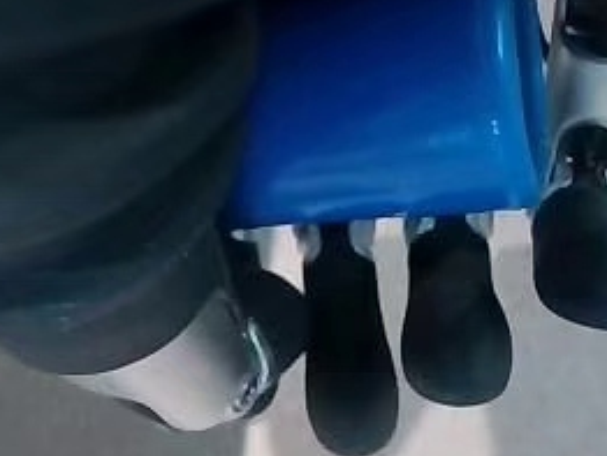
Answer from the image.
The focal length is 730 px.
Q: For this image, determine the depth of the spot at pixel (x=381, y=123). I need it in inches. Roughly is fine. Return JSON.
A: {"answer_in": 3}
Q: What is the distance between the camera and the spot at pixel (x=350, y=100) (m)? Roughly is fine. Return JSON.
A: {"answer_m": 0.09}
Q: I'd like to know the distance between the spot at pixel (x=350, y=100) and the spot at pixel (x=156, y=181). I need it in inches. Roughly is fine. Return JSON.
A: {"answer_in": 1}
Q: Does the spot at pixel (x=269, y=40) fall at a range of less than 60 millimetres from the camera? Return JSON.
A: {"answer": false}
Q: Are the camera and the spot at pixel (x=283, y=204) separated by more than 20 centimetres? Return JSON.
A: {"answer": false}
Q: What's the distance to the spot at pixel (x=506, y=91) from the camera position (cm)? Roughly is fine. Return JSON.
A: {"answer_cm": 8}
